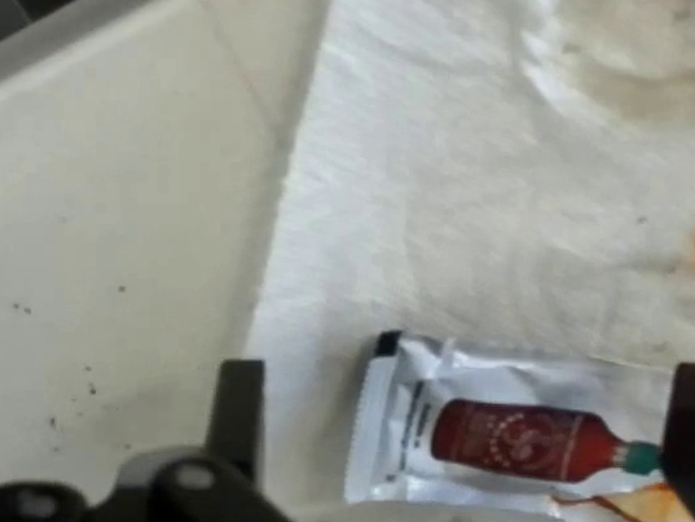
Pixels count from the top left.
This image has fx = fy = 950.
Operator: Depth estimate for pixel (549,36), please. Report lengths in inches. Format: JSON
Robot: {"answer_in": 6.1}
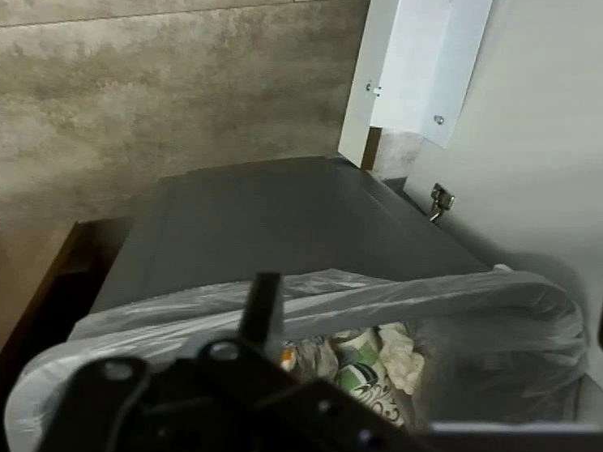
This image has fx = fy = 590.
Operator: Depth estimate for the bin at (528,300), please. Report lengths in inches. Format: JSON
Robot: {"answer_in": 15.9}
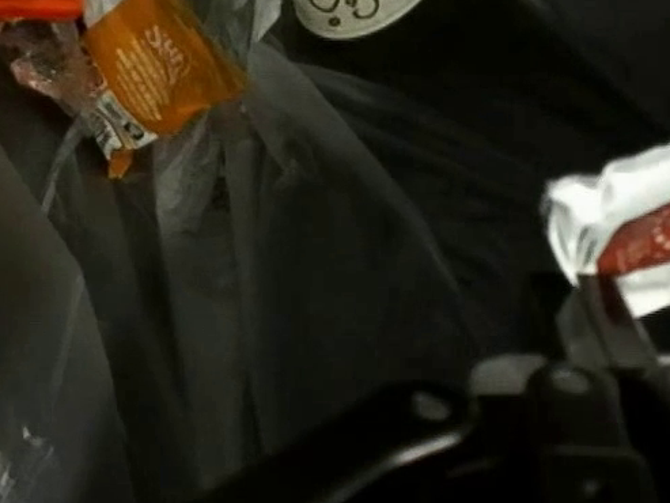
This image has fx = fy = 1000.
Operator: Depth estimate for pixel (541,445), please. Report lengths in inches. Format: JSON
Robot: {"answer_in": 4.3}
